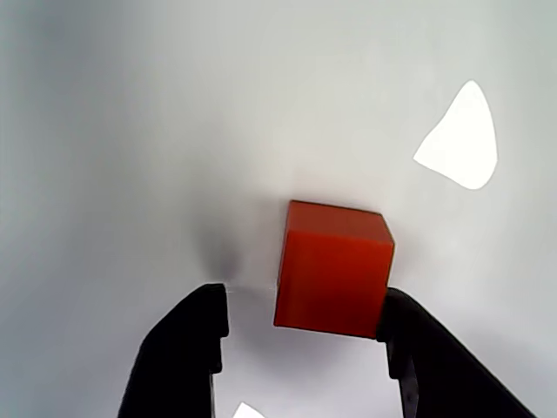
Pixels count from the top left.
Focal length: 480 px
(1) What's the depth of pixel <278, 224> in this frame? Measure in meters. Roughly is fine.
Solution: about 0.11 meters
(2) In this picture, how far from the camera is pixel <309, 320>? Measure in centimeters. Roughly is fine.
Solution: about 10 centimeters
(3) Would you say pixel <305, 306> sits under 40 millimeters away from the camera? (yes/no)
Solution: no
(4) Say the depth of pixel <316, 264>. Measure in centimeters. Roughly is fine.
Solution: about 10 centimeters
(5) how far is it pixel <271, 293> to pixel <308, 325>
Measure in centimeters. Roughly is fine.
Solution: about 2 centimeters
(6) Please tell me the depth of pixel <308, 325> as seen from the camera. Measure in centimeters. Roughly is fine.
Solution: about 10 centimeters
